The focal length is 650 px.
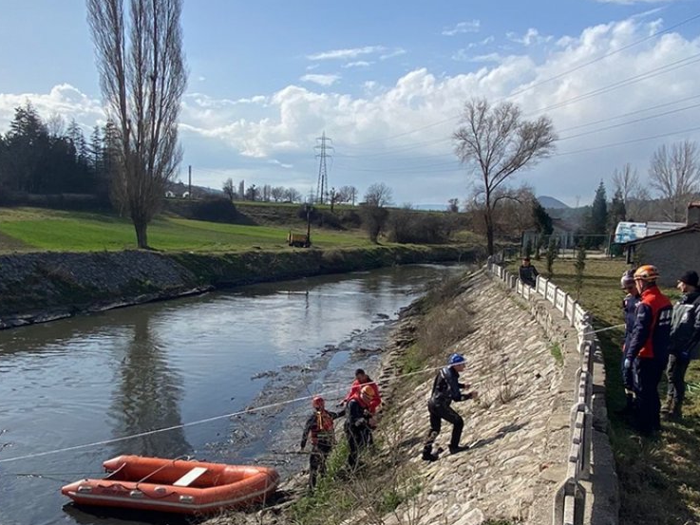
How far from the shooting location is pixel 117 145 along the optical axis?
134ft

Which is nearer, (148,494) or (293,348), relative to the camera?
(148,494)

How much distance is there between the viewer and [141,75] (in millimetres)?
40425

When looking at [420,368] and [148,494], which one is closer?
[148,494]

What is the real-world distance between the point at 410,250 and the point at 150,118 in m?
35.4

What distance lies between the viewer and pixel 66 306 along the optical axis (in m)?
31.1

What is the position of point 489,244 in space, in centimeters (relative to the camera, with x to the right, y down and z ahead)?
(992, -129, 4653)

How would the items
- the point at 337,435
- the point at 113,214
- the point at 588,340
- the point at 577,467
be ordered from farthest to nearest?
the point at 113,214 → the point at 337,435 → the point at 588,340 → the point at 577,467

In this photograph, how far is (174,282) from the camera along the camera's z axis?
3961 cm

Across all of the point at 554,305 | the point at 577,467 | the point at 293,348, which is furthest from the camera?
the point at 293,348

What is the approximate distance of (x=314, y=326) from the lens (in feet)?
95.8

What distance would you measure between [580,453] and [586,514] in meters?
0.43

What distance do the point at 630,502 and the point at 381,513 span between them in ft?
10.1

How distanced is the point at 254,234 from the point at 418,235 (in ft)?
64.3

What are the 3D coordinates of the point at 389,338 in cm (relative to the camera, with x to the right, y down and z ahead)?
(155, 297, 2552)

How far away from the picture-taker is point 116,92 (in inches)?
1570

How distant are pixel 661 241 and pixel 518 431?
2370cm

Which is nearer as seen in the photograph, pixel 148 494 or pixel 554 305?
pixel 148 494

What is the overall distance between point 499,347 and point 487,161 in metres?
32.6

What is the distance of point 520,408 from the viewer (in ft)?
33.6

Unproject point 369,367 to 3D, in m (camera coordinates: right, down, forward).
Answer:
(0.62, 3.34, 20.64)

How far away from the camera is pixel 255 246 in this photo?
179 feet

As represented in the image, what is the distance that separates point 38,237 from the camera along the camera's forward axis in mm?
43442
